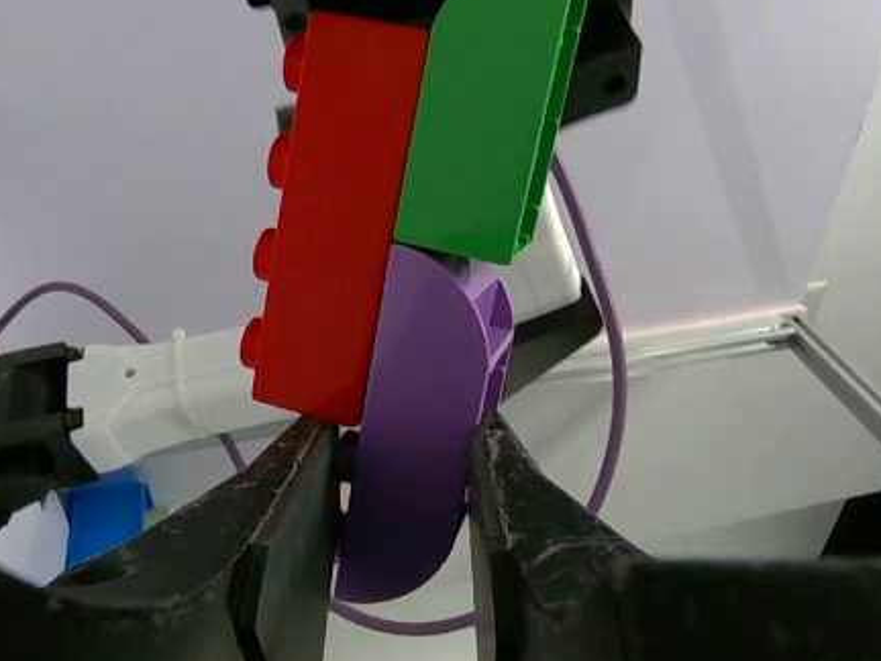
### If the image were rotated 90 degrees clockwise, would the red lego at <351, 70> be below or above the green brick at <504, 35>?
Above.

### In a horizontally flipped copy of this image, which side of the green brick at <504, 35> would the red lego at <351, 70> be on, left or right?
Right.

